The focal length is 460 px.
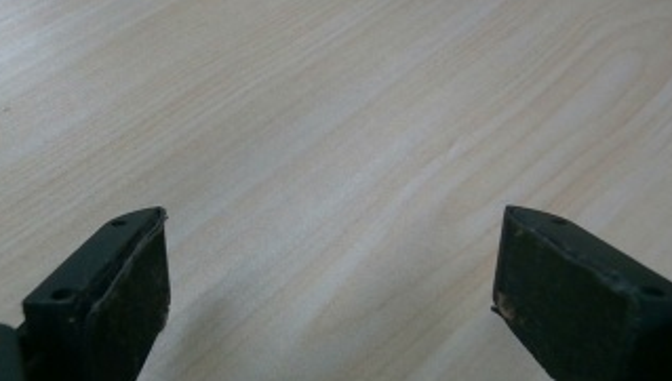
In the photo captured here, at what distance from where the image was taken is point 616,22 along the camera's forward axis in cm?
18.4

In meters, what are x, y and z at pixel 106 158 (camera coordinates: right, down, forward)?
(-0.070, -0.010, 0.135)

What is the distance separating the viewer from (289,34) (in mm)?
167

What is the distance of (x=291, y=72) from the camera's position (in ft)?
0.518

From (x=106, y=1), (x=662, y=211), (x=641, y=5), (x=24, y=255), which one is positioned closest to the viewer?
(x=24, y=255)

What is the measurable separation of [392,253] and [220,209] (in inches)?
2.00

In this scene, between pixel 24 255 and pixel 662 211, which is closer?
pixel 24 255

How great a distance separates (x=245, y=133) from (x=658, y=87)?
0.144 m

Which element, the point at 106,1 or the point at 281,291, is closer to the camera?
the point at 281,291

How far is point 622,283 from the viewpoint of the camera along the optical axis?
0.067 m

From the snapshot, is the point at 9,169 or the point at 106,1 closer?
the point at 9,169

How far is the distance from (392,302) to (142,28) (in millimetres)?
130

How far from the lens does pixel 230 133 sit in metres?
0.143

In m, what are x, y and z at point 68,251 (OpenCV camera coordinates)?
(-0.074, 0.017, 0.120)

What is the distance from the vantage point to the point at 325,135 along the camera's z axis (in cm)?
14.6

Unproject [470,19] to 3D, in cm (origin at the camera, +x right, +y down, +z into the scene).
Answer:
(5.0, -6.4, 17.8)

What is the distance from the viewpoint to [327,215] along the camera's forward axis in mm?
133

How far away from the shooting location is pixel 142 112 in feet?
0.472

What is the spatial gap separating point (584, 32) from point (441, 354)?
0.445 ft

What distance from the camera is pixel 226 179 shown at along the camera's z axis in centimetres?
13.5

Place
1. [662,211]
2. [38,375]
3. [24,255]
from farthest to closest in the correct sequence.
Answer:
1. [662,211]
2. [24,255]
3. [38,375]

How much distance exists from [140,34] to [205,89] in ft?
0.119
